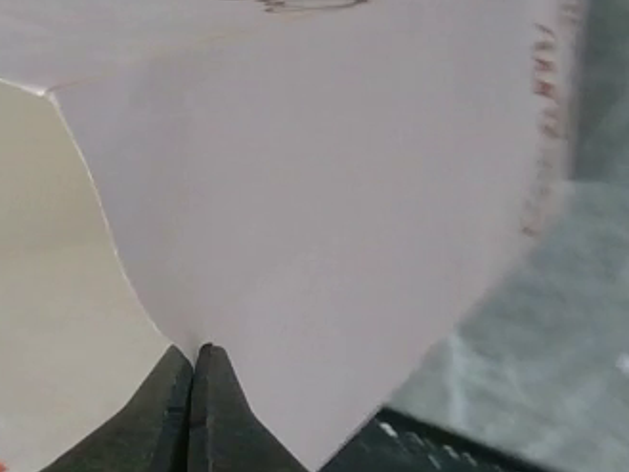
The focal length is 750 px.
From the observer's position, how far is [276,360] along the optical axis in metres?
0.169

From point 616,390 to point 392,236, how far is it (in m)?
0.248

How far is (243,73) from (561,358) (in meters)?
0.310

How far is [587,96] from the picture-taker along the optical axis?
0.367 m

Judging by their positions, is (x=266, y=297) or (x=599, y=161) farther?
(x=599, y=161)

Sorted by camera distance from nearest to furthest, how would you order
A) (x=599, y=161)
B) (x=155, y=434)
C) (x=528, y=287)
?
(x=155, y=434), (x=599, y=161), (x=528, y=287)

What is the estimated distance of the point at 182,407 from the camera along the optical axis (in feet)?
0.353

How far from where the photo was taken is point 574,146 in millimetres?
375

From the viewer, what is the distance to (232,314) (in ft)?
0.509

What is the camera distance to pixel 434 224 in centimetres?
23.1

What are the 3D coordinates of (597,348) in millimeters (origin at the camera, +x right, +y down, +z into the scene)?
(143, 58, 400)

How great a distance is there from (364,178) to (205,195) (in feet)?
0.190

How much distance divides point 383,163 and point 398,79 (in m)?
0.022

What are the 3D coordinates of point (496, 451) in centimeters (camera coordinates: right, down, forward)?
(10.3, 12.4, 43.9)

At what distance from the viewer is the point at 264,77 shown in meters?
0.156

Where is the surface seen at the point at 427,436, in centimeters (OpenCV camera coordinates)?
(6.6, 12.0, 45.4)

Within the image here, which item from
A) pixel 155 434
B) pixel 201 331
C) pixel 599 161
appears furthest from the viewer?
pixel 599 161

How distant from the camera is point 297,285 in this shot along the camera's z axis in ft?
0.568

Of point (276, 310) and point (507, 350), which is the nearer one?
point (276, 310)

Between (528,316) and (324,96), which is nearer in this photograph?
(324,96)

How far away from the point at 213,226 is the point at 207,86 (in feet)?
0.088

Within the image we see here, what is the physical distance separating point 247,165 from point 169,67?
0.028m

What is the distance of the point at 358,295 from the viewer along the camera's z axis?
196 millimetres
